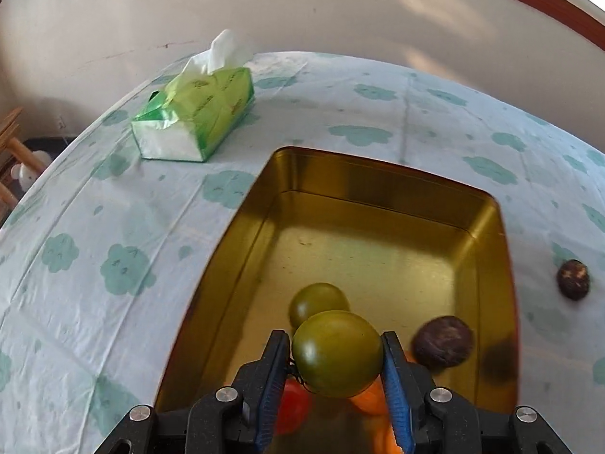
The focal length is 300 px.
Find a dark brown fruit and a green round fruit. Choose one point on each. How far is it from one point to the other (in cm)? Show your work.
Dark brown fruit: pixel (572, 275), depth ≈ 20.3 cm
Green round fruit: pixel (337, 353), depth ≈ 9.9 cm
Difference in the image plane ≈ 21.7 cm
Depth difference = 20.3 - 9.9 = 10.4 cm
Total distance = sqrt(difference in the image plane^2 + depth difference^2) = sqrt(21.7^2 + 10.4^2) = 24.1 cm
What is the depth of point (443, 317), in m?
0.175
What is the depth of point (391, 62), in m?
0.600
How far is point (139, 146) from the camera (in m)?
0.260
